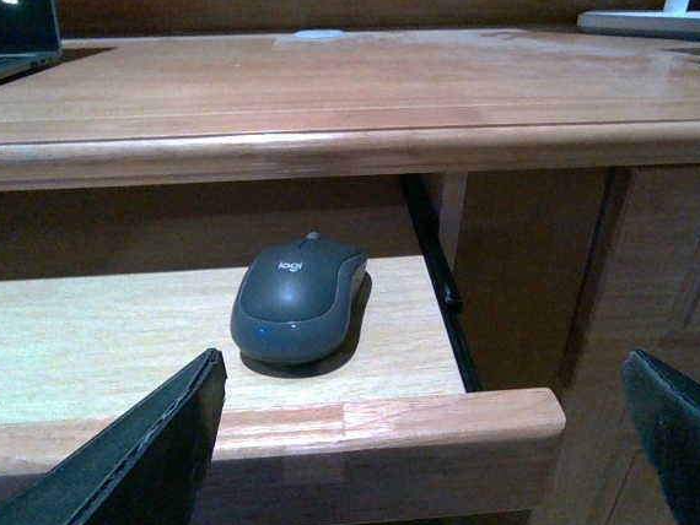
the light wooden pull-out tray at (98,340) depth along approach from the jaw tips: 10.8 cm
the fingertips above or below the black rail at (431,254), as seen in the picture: below
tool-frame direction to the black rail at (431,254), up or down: down
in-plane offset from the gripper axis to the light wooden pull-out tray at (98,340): left 14.5 cm; down 8.3 cm
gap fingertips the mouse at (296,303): 11.8 cm
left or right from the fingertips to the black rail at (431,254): right
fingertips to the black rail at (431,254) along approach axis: 18.2 cm
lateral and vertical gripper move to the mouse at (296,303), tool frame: left 4.4 cm; down 5.2 cm
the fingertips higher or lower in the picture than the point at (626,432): higher
